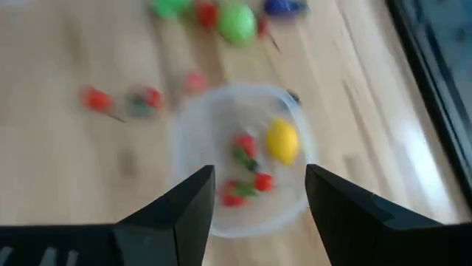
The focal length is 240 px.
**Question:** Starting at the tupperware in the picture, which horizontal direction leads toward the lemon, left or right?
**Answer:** Right.

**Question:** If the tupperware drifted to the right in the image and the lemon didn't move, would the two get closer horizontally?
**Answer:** Yes.

